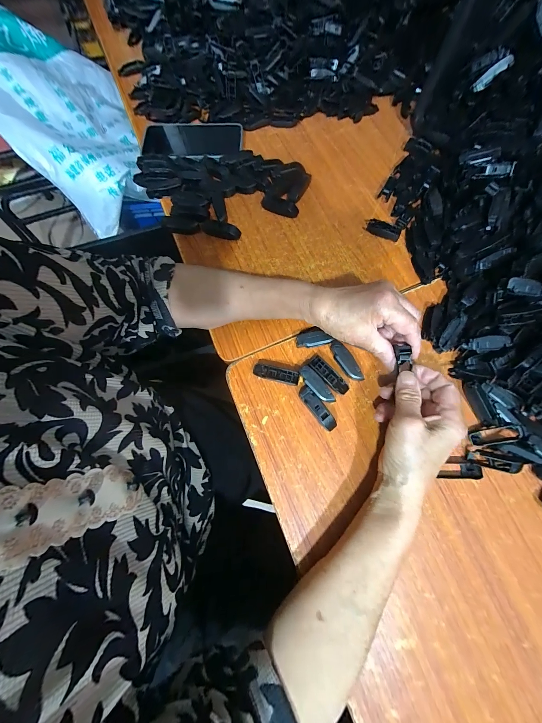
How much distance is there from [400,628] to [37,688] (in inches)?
11.68

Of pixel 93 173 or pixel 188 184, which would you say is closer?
pixel 188 184

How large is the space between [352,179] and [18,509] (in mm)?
538

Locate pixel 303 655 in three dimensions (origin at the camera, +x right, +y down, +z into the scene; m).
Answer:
(0.029, 0.236, 0.228)

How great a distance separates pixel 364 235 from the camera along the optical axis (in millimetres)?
373

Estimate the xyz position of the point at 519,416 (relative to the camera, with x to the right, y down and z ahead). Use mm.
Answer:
(293, 62, 291)

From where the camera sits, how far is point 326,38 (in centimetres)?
39.9

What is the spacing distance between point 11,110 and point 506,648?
4.339 ft

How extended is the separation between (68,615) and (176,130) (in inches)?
23.57

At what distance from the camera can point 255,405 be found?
323mm

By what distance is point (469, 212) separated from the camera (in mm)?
314

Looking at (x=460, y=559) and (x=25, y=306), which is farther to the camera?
(x=460, y=559)

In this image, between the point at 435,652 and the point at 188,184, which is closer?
the point at 435,652

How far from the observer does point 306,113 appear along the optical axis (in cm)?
43.1

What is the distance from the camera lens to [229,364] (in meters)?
0.335

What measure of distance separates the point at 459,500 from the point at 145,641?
314mm

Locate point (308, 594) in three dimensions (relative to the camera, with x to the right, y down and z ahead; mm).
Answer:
(37, 210, 252)

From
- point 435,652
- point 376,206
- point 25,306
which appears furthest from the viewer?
point 376,206

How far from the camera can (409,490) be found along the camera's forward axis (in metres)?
0.233

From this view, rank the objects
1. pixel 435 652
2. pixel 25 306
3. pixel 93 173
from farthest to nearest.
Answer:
pixel 93 173 > pixel 435 652 > pixel 25 306

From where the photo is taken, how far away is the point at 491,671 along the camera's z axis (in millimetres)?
263

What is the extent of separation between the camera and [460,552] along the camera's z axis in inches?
11.05

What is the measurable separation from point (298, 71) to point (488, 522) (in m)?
0.726
